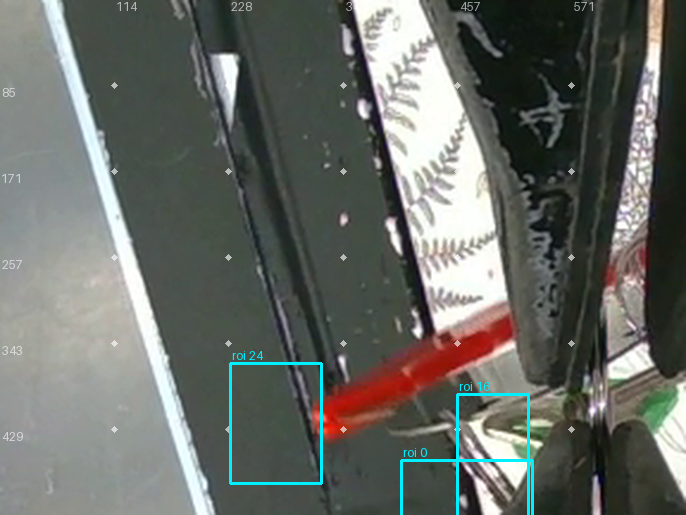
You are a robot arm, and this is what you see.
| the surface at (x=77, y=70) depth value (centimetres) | 46 |
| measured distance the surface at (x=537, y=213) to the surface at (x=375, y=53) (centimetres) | 30 |
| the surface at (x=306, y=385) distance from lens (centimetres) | 43 |
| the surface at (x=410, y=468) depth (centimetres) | 42 |
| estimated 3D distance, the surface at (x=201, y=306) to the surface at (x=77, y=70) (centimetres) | 11 |
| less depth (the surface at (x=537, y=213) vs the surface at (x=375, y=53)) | surface at (x=537, y=213) |
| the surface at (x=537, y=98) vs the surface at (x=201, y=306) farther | surface at (x=201, y=306) |
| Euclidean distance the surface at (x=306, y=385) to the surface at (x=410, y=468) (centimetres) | 5 |
